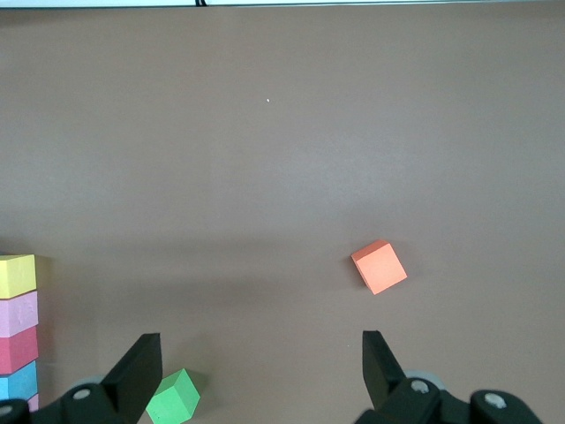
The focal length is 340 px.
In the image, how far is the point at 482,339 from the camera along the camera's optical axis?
599 mm

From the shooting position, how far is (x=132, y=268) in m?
0.60

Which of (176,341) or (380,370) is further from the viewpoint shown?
(176,341)

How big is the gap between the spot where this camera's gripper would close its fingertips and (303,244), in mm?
435

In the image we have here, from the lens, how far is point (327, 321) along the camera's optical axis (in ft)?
1.98

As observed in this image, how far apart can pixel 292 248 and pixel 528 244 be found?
1.347ft

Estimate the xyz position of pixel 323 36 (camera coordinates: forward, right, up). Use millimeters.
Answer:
(578, 66, 301)

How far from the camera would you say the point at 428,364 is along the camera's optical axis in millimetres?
603

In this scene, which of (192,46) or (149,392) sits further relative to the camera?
(192,46)

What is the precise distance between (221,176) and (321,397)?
43.2 centimetres

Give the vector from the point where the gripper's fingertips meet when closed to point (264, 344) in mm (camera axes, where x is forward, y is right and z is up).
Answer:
(443, -26, -174)

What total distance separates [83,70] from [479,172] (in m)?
0.71

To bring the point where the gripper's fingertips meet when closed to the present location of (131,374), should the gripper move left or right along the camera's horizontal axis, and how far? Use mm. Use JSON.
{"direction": "left", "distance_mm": 43}

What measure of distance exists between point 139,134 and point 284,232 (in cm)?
30.4

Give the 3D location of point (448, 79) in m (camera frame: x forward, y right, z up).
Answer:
(0.578, 0.280, 0.227)

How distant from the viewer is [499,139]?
1.906ft

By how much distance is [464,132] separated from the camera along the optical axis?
582 mm

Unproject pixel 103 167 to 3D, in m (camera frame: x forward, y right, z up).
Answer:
(0.596, -0.318, 0.081)

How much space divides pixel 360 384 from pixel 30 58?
81.7 cm

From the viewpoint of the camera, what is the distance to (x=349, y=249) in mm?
596

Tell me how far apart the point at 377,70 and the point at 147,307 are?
0.58 metres

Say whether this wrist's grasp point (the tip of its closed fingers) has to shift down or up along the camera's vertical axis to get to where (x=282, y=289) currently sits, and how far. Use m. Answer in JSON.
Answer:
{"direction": "down", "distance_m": 0.073}

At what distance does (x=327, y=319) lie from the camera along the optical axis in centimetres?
60.2

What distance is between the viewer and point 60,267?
1.985 feet

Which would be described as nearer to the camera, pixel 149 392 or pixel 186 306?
pixel 149 392
